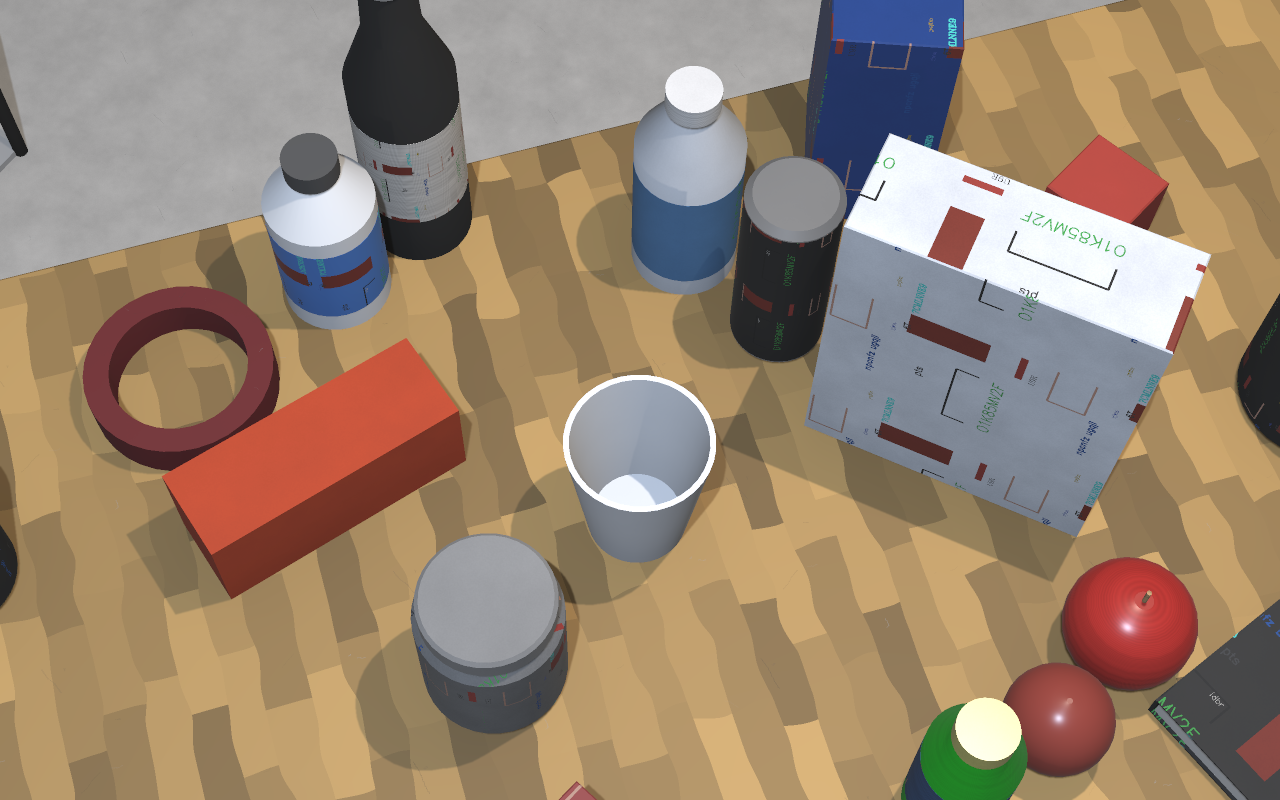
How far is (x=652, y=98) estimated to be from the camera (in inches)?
90.27

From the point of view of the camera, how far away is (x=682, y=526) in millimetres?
1017

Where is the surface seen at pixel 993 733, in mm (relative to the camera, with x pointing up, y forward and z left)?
(-152, 885, -161)

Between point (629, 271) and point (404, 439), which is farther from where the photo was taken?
point (629, 271)

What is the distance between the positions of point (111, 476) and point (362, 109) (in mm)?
247

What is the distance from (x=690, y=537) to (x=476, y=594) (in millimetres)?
162

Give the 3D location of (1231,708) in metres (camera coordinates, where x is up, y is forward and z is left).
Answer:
(-0.158, 0.995, -0.302)

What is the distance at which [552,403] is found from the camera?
1.089 meters

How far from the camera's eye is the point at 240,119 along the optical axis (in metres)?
2.269

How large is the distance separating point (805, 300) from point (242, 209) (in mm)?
1298

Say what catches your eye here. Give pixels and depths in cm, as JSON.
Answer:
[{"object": "cup", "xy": [638, 463], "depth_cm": 105.6}, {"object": "can", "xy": [786, 257], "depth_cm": 100.1}]

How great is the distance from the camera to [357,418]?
101.5cm

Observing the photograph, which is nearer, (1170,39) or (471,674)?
(471,674)

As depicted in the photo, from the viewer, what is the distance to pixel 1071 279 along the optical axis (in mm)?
892

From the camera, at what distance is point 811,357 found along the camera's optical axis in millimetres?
1105

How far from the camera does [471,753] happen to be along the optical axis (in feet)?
3.260

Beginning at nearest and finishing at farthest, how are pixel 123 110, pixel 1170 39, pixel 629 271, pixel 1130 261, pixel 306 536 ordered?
pixel 1130 261
pixel 306 536
pixel 629 271
pixel 1170 39
pixel 123 110

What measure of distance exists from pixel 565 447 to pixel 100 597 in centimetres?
26.7
